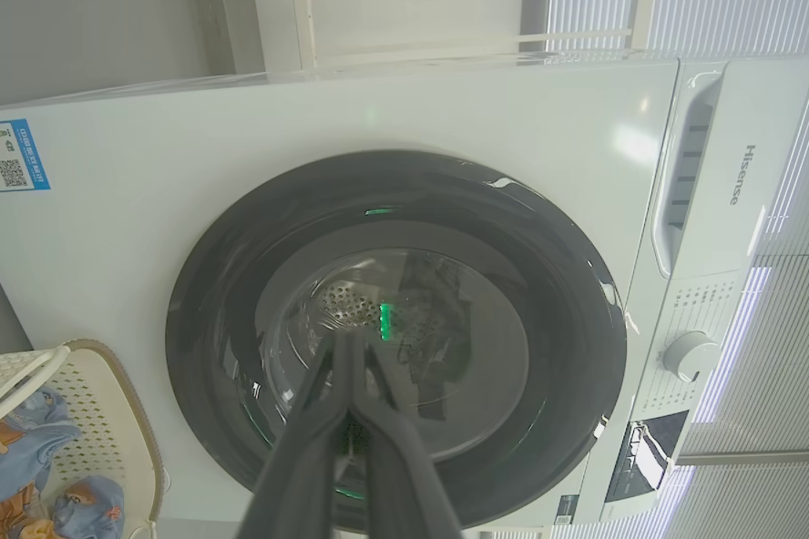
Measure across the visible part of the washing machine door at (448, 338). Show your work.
True span ≈ 45.7 cm
Opposite edges: (171, 293), (621, 367)
Span in the image = √((621 - 171)² + (367 - 293)²) = 456 px
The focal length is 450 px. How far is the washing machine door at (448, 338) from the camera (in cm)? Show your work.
Distance from the camera = focal length · true span / span in the image = 450 · 45.7 / 456 = 45.1 cm
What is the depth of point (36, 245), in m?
0.473
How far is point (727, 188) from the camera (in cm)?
40.6
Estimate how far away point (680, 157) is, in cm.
39.5
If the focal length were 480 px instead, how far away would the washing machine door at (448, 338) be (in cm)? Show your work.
Distance from the camera = focal length · true span / span in the image = 480 · 45.7 / 456 = 48.1 cm
